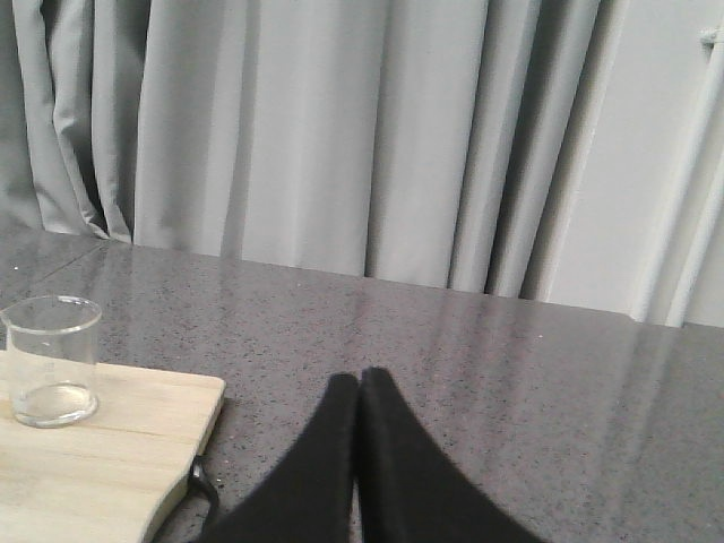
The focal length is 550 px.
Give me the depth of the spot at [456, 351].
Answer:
53.8 cm
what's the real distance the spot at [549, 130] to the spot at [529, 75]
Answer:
7.1 cm
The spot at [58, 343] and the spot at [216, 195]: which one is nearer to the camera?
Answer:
the spot at [58, 343]
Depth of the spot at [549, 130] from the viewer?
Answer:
67.6 cm
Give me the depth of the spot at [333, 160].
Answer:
67.4 cm
